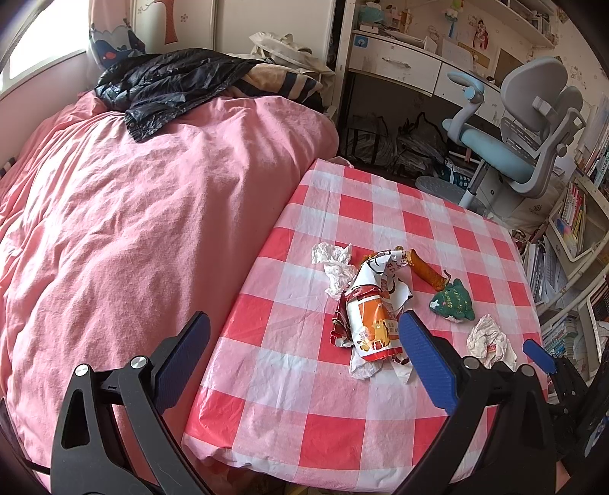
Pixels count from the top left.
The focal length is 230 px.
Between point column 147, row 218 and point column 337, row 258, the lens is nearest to point column 147, row 218.
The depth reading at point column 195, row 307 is 20.6 centimeters.
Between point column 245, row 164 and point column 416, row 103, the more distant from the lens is point column 416, row 103.
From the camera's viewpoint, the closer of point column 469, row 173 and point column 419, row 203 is point column 419, row 203.
